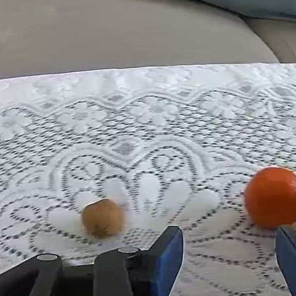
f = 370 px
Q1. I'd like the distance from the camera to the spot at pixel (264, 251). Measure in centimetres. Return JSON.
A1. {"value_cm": 23.3}

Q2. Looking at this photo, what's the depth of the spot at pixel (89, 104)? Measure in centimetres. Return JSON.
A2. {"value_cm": 39.4}

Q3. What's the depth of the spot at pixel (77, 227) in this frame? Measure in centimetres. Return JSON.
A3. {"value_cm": 25.4}

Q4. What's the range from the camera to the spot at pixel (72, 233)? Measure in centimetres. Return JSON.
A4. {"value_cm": 25.0}

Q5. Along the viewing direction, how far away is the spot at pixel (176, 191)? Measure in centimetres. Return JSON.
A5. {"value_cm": 28.4}

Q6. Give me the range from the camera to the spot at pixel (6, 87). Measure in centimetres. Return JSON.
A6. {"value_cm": 43.1}

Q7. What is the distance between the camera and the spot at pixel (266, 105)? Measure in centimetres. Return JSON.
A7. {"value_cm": 39.2}

